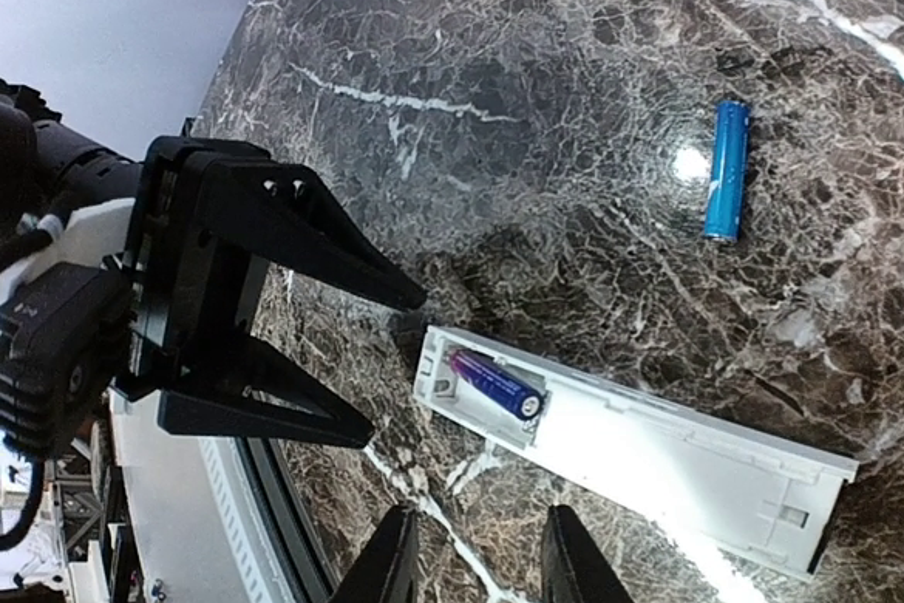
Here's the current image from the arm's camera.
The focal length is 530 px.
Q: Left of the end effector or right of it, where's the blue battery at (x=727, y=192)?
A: right
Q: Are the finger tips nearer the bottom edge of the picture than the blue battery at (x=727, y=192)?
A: yes
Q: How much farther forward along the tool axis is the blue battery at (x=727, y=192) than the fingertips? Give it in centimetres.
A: 7.3
